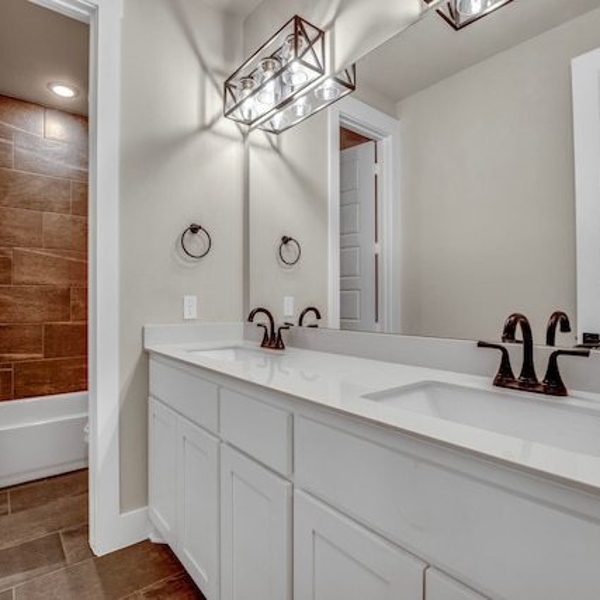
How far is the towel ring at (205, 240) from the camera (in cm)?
196.0
